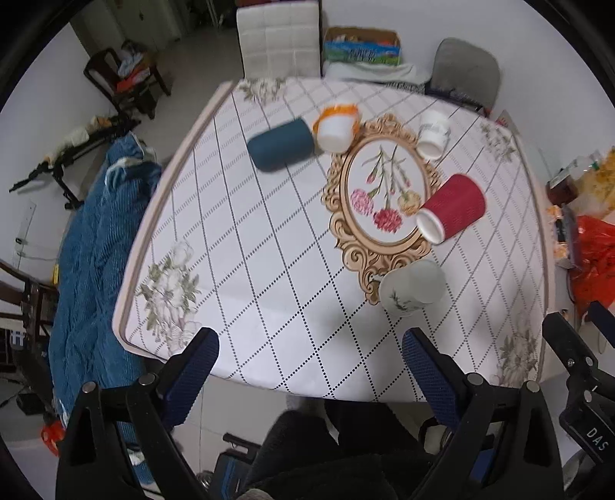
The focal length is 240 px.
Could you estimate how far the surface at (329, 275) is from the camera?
34.9 cm
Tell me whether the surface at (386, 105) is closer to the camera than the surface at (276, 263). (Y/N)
N
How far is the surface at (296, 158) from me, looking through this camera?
38.8 cm
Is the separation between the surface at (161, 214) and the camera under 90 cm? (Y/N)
Y
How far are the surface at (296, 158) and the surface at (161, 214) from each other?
28.4 cm
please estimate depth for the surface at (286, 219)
37.7 cm
